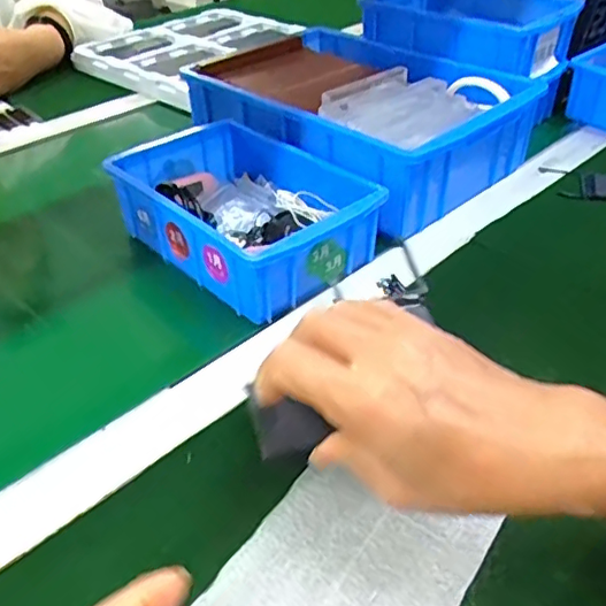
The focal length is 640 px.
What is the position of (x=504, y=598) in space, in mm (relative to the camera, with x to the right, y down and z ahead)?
(92, 135, 294)

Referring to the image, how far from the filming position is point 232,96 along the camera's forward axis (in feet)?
1.921

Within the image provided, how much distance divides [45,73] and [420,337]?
2.655ft

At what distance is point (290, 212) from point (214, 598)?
1.025 feet

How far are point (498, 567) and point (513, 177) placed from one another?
405mm

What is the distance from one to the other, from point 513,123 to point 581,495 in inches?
16.00

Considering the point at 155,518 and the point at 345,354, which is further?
the point at 155,518

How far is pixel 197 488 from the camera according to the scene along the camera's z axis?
1.118ft

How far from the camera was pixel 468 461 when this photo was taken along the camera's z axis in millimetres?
241

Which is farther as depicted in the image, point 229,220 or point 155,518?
point 229,220

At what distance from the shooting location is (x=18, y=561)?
12.33 inches

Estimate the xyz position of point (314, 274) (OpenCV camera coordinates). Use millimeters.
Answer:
(8, -21, 462)

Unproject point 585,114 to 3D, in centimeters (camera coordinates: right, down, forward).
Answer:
(32.2, -21.4, 73.2)

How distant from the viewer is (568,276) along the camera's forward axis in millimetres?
483

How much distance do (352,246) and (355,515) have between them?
0.211 m

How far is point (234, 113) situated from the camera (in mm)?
602

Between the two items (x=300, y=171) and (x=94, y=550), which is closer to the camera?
(x=94, y=550)

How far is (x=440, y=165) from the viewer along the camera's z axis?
1.698ft

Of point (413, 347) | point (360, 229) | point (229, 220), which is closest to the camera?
point (413, 347)

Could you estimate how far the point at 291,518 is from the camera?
327mm

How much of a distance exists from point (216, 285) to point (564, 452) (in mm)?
286

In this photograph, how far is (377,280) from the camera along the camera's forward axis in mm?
461

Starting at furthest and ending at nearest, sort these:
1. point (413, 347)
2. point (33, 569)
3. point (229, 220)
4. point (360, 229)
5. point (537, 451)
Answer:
point (229, 220) > point (360, 229) > point (33, 569) > point (413, 347) > point (537, 451)
